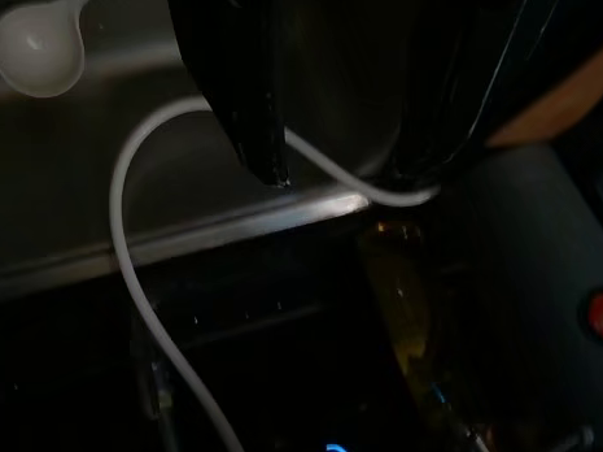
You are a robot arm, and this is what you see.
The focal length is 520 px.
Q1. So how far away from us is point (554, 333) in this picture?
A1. 398 millimetres

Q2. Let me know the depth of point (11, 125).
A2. 479 millimetres

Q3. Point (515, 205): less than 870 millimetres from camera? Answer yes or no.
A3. yes

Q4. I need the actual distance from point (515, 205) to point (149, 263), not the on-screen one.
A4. 329 millimetres

